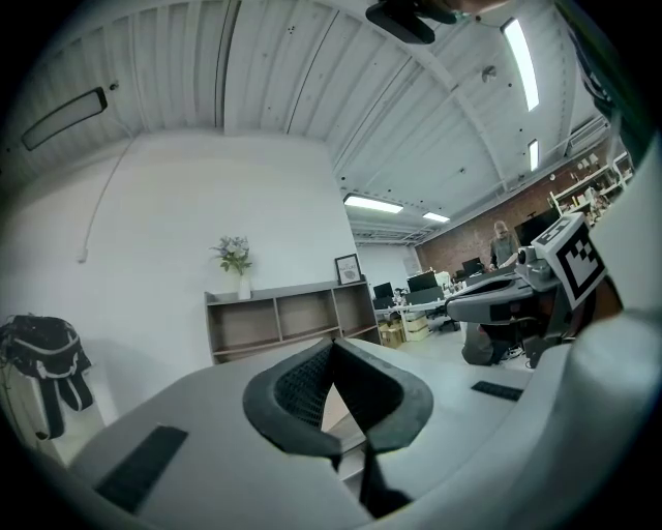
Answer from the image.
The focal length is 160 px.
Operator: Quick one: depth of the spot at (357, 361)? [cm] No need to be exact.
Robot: I'd estimate 8cm.
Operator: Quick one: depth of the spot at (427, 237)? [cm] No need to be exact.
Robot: I'd estimate 217cm.
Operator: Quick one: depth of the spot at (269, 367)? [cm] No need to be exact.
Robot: I'd estimate 6cm.
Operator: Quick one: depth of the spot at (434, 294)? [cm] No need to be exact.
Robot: I'd estimate 120cm.
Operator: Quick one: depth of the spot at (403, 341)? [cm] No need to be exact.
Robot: I'd estimate 149cm.
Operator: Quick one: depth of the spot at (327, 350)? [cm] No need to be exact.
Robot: I'd estimate 10cm.
